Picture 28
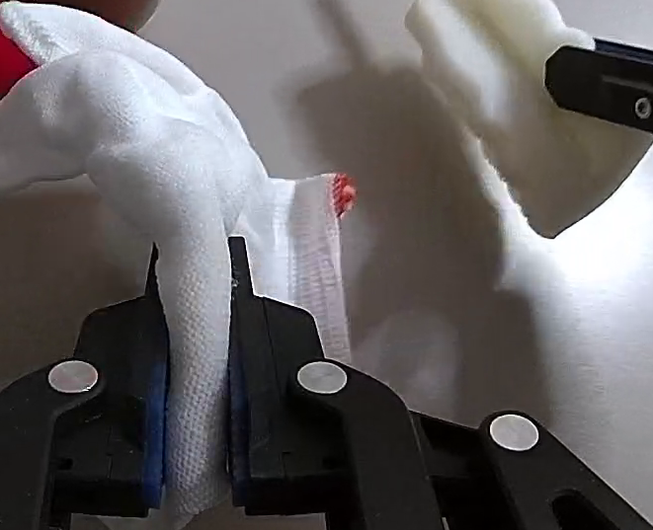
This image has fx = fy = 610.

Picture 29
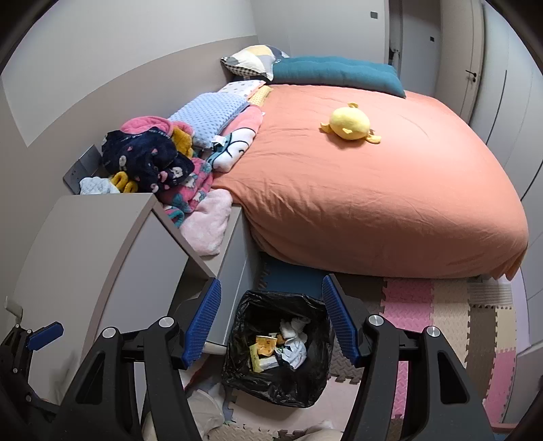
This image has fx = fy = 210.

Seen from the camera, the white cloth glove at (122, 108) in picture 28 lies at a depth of 0.098 metres.
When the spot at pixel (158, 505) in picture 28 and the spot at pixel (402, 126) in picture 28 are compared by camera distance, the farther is the spot at pixel (402, 126) in picture 28.
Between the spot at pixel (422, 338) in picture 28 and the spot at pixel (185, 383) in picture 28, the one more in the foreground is the spot at pixel (185, 383) in picture 28.
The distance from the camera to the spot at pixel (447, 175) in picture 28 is 0.201 metres.
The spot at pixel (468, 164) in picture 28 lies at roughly 0.205 metres from the camera.
